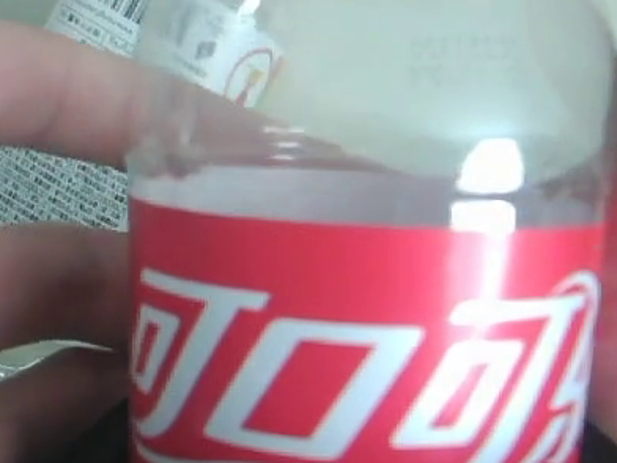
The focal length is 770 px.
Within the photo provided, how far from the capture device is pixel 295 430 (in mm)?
76

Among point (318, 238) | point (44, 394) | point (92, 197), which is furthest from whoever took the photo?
point (92, 197)

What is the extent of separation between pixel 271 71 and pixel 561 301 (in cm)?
3.8

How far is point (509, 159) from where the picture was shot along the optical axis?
78 millimetres

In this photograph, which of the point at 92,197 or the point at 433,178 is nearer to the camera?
the point at 433,178

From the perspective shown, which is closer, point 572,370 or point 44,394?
point 572,370

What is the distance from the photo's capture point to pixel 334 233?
74 mm

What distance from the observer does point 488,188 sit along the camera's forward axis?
7.6 cm

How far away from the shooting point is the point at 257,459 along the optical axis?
0.077 metres

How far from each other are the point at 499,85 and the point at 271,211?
0.027 m

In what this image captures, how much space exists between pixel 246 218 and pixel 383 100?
1.8 cm

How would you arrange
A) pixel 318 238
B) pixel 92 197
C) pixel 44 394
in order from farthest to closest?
pixel 92 197
pixel 44 394
pixel 318 238

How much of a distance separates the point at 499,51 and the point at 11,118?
6.0 cm

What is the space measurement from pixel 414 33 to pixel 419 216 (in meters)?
0.019

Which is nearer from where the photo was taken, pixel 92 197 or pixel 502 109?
pixel 502 109

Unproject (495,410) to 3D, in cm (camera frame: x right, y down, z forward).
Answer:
(1.9, 1.8, 7.7)

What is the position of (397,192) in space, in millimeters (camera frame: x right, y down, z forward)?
(9, -4, 75)

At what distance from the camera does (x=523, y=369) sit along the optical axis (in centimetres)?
7.8

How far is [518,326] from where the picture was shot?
77mm

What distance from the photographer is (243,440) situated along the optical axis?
3.04 inches

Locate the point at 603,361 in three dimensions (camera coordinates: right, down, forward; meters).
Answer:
(0.040, 0.018, 0.105)

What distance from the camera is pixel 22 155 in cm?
23.2
